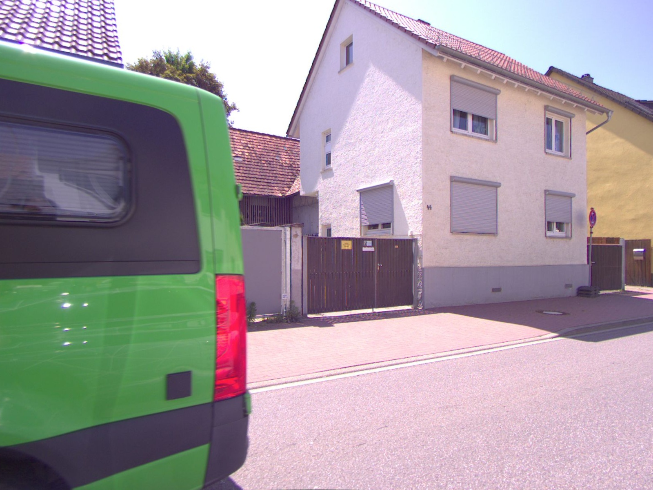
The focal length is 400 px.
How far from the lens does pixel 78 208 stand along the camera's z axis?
1592mm

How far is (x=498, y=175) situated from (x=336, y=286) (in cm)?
661

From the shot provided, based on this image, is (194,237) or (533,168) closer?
(194,237)

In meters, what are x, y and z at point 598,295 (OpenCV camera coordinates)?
(9.17, 1.62, 13.81)

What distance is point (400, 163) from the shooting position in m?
11.4

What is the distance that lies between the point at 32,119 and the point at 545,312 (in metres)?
10.6

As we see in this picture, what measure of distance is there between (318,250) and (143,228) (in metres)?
0.86

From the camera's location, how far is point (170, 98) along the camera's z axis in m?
1.90

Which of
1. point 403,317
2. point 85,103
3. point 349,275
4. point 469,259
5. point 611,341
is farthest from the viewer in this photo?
point 469,259

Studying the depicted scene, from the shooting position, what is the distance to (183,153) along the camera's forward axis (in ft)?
6.42

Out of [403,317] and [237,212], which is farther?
[403,317]

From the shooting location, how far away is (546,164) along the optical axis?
1387cm

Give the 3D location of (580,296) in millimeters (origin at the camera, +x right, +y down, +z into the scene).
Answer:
(8252, 1602, 13273)

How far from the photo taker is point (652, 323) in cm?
906

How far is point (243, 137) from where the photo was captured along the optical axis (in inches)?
79.7

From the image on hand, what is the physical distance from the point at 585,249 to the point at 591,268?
1488mm

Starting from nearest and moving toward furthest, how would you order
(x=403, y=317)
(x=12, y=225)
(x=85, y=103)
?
(x=12, y=225) → (x=85, y=103) → (x=403, y=317)

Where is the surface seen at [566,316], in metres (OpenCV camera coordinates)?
(5.50, 1.57, 9.33)

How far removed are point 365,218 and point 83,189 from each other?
11385 millimetres

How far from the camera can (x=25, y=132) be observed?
1.55m

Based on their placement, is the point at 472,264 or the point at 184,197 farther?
the point at 472,264

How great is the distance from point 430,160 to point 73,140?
10.2 m

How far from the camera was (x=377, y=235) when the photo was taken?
12.2m
